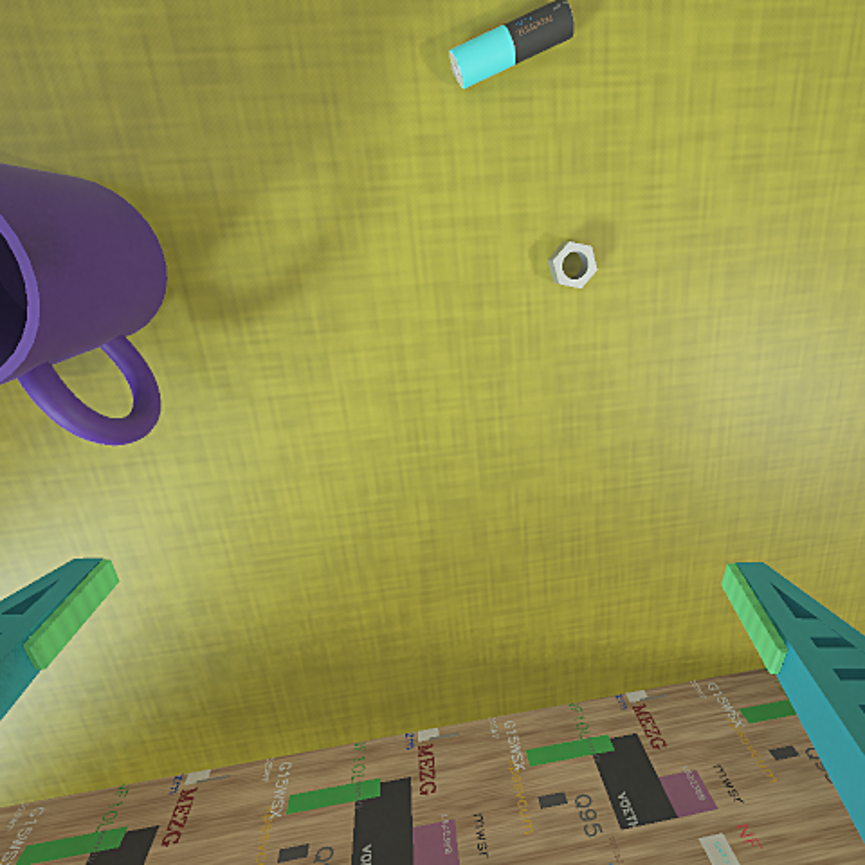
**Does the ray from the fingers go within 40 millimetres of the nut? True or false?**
False.

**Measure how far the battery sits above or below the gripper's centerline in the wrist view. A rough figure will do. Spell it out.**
Up by one hundred millimetres.

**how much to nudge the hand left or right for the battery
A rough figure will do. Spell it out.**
Right by twenty-two millimetres.

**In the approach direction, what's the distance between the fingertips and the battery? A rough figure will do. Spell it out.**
One hundred ninety-two millimetres.

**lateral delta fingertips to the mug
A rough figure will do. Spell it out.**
Left by one hundred sixteen millimetres.

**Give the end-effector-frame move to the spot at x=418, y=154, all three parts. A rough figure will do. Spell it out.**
Left by eighteen millimetres; up by sixty-one millimetres; forward by one hundred ninety-five millimetres.

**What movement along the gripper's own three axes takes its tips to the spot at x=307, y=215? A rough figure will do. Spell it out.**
Left by sixty-seven millimetres; up by thirty-seven millimetres; forward by one hundred eighty-four millimetres.

